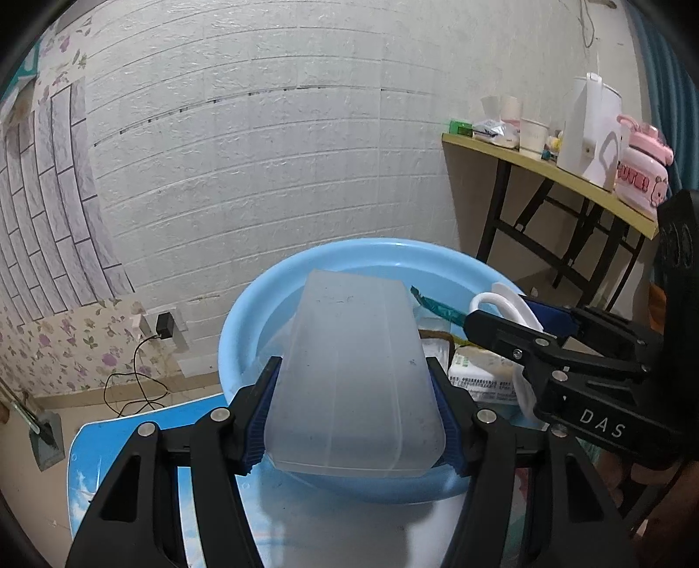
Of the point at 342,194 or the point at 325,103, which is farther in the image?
the point at 342,194

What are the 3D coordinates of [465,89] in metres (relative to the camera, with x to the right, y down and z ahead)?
(0.321, -0.571, 0.543)

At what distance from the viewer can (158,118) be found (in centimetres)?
35.6

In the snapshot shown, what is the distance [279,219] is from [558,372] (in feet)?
2.050

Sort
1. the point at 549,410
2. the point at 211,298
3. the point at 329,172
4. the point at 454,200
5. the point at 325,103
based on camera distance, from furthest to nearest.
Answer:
the point at 454,200 → the point at 211,298 → the point at 329,172 → the point at 325,103 → the point at 549,410

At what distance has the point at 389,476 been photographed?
0.265 feet

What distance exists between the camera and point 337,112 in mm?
504

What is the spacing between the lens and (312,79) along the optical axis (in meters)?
0.436

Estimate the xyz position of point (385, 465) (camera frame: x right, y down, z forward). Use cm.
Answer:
(1.1, 5.7, 7.5)

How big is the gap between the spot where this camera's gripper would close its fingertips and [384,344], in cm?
2.6

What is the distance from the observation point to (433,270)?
0.276 metres

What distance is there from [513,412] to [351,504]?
136 mm

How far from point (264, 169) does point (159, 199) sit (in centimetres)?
25.2

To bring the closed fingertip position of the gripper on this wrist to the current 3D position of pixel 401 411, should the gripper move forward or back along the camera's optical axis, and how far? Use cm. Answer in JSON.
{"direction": "back", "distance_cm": 4.6}

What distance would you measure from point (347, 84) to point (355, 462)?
2.133 ft

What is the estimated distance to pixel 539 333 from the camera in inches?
4.20

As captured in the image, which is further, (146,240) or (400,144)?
(400,144)

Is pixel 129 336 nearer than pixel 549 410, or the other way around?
pixel 549 410

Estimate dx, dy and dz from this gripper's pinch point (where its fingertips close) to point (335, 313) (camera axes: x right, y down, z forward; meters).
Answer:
(-0.007, -0.025, -0.005)

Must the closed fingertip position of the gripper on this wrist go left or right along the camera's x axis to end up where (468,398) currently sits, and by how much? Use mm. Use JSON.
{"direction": "right", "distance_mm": 40}

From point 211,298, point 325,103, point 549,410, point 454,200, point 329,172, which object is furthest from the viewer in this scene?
point 454,200

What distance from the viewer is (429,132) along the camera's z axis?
603 mm

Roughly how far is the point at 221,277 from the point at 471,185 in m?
0.793

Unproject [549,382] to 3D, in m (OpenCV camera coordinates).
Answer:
(0.073, 0.033, 0.075)

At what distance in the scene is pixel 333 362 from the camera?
10.0 cm

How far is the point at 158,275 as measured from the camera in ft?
1.816

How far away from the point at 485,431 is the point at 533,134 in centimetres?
60.5
